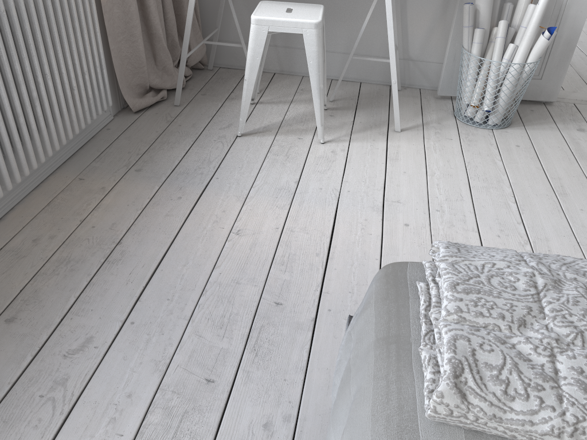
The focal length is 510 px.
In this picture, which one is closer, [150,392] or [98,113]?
[150,392]

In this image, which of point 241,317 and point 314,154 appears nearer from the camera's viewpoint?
point 241,317

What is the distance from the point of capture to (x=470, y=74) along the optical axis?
2.47 metres

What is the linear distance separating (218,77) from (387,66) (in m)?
0.99

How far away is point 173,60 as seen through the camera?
9.14 feet

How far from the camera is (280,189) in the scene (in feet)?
6.61

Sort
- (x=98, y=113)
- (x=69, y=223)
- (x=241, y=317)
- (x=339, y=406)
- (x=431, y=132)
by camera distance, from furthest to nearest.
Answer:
(x=431, y=132) > (x=98, y=113) > (x=69, y=223) > (x=241, y=317) > (x=339, y=406)

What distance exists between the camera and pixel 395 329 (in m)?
0.74

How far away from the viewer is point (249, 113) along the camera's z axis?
260 centimetres

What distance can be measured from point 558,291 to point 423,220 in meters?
1.17

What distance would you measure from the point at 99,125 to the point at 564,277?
84.1 inches

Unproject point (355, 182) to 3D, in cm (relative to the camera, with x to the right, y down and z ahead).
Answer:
(26, -15, 208)

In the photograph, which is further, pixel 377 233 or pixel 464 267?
pixel 377 233

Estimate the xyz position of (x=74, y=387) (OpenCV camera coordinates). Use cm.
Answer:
(-53, 41, 124)

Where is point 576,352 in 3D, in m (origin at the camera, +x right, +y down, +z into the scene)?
(0.35, 0.16, 0.63)

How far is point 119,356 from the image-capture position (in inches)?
51.9

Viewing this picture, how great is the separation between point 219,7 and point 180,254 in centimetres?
177

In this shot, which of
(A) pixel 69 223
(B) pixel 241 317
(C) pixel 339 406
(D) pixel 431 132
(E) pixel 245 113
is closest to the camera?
(C) pixel 339 406

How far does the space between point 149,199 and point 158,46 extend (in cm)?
97

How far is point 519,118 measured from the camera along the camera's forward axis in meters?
2.70

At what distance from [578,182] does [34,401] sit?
7.07ft

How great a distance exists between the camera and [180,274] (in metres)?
1.58

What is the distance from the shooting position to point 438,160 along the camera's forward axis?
2269 mm
